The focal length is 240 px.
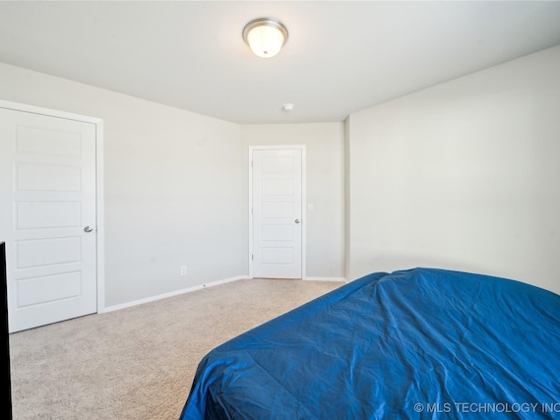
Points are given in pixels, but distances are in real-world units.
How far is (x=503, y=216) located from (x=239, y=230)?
3149 mm

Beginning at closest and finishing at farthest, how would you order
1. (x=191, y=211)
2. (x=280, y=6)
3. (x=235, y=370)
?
(x=235, y=370)
(x=280, y=6)
(x=191, y=211)

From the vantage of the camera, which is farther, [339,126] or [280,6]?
[339,126]

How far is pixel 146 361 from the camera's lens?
1835 mm

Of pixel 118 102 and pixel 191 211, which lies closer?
pixel 118 102

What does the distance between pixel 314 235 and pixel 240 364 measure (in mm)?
2909

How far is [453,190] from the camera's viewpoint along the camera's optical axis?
239 cm

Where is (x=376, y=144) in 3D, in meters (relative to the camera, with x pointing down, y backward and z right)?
(-0.83, -3.04, 1.22)

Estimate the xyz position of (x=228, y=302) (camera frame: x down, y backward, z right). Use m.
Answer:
(1.12, -2.91, -0.62)

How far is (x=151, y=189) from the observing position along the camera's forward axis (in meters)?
2.99

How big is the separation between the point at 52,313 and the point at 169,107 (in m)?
2.59

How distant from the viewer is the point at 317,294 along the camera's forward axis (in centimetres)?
312

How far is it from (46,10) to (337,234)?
3592 mm

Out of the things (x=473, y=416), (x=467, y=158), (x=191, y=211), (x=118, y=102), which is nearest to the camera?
(x=473, y=416)

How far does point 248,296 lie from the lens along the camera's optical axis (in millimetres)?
3099

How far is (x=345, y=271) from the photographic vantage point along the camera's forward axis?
3618mm

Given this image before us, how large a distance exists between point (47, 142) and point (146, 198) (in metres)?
1.01

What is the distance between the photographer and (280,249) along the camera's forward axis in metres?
3.81

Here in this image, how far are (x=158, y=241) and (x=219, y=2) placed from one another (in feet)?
8.46

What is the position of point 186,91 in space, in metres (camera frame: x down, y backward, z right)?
(-1.32, -2.70, -1.04)

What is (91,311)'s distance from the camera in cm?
259

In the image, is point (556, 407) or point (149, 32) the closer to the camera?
point (556, 407)

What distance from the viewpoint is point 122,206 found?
2.79 metres
